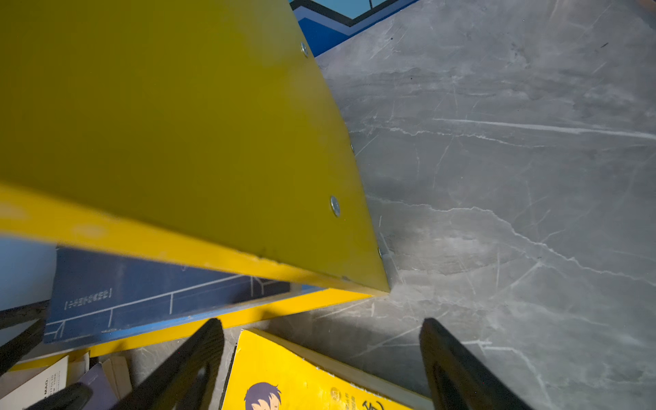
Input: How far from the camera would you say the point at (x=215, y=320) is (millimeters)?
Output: 90 mm
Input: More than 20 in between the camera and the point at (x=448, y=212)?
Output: no
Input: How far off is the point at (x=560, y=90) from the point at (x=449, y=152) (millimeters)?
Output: 110 mm
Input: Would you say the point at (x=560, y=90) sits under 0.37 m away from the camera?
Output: yes
